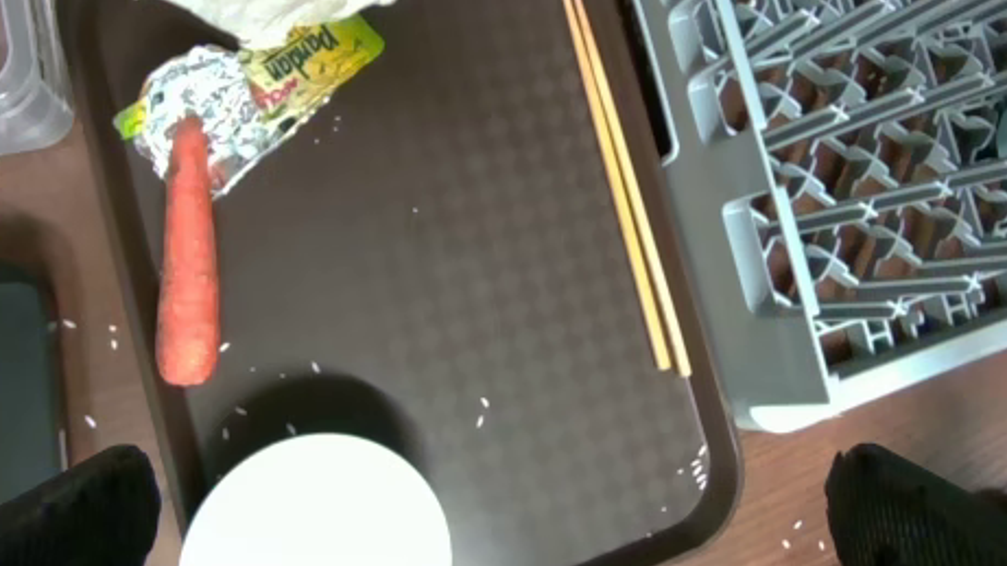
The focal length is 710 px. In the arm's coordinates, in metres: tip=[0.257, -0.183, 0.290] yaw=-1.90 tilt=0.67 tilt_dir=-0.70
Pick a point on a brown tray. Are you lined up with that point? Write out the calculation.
Brown tray: pixel (427, 272)
Going straight down, the gripper lands at: (341, 378)
Offset right in the picture ≈ 0.044 m
Offset up in the picture ≈ 0.058 m
Picture right, in the arm's axes = (cos(yaw), sin(yaw)) = (cos(-1.90), sin(-1.90)) = (-0.323, -0.946)
Picture up, in the arm's axes = (-sin(yaw), cos(yaw)) = (0.946, -0.323)
Move = offset right × picture right + offset up × picture up = 0.044 × (-0.323, -0.946) + 0.058 × (0.946, -0.323) = (0.041, -0.060) m
Goal = tip + move = (0.257, -0.183) + (0.041, -0.060) = (0.298, -0.243) m
Length of the move = √(0.041² + (-0.060)²) = 0.073 m
Lined up (within 0.02 m)? 0.073 ≥ 0.02, so no
